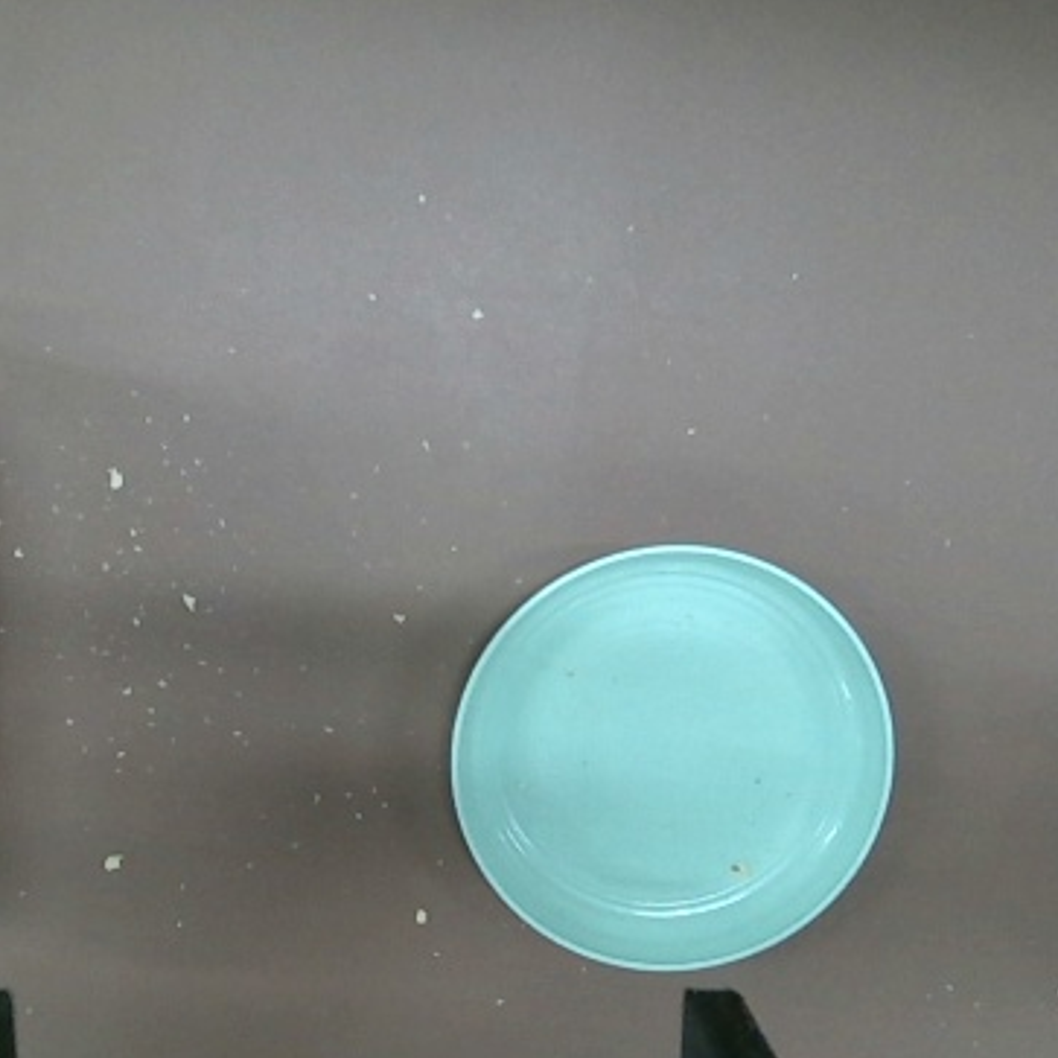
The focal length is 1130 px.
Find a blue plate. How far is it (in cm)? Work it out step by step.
Pixel: (677, 727)
Endpoints: (518, 912), (825, 605)
Size in pixels = sqrt((825 - 518)**2 + (912 - 605)**2) = 434 px
True size ~ 19.6 cm
Depth = focal length * true size / size in pixels = 1130 * 19.6 / 434 = 51.0 cm
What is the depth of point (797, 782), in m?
0.520
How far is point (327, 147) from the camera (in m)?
0.493
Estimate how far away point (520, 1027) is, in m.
0.551
